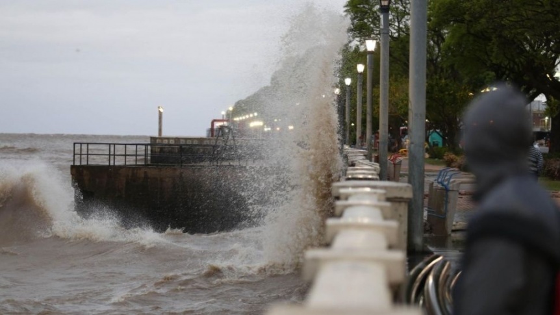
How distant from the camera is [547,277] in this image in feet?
7.96

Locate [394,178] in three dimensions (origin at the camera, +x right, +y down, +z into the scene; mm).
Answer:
(3452, 629, 24672)

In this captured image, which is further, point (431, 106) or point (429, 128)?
point (429, 128)

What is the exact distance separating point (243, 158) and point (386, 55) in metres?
19.2

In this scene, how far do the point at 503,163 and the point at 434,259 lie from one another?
267 inches

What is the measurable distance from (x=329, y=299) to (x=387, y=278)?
56 centimetres

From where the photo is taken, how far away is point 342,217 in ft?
14.6

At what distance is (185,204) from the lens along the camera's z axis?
1315 inches

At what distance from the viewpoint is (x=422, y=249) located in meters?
10.3

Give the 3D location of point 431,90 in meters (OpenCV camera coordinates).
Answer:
(9.17, -4.06, 49.47)

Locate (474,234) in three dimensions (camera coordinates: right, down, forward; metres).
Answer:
(0.57, 0.22, 2.38)

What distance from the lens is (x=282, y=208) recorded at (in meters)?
16.8

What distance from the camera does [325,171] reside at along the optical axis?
55.6 feet

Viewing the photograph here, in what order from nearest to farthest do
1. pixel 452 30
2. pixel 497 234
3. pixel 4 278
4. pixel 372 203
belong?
pixel 497 234
pixel 372 203
pixel 4 278
pixel 452 30

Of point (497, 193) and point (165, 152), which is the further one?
point (165, 152)

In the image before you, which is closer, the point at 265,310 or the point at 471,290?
the point at 471,290

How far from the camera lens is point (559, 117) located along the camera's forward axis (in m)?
44.2

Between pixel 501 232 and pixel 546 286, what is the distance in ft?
0.90

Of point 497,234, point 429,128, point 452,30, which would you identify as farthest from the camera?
point 429,128

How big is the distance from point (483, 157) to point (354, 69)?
198ft

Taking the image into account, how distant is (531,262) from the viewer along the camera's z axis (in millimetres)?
2328

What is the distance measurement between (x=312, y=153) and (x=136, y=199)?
17479 mm

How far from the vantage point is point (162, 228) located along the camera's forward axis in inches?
1288
